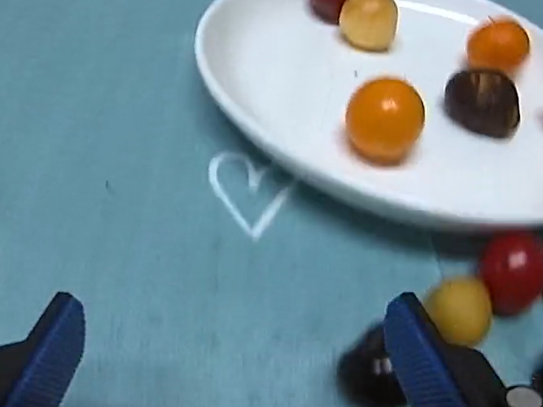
how far and which way, in camera directions (left/right, up/down, forward/back), is the smooth orange fruit located at (384,115) from the red fruit located at (515,269)? Give it in cm. No need to be exact. Count left and down and forward as positive.

4, -6, 5

To move the red fruit located at (515,269) onto the spot where the white plate located at (280,70) is, which way and how far in camera left/right, up/down and forward/back? Give it in cm. No need to be exact. Count left and down and forward as positive.

8, -10, 12

Hey, can you tell me if the smooth orange fruit located at (384,115) is narrower than 2.6 cm? Return a boolean.

false

For the smooth orange fruit located at (384,115) to end up at the small orange fruit located at (501,45), does it shift right or left?

right

Suppose the red fruit located at (515,269) doesn't move. Would the small orange fruit located at (501,45) have to travel farther from the camera or closer to the camera to reach it?

closer

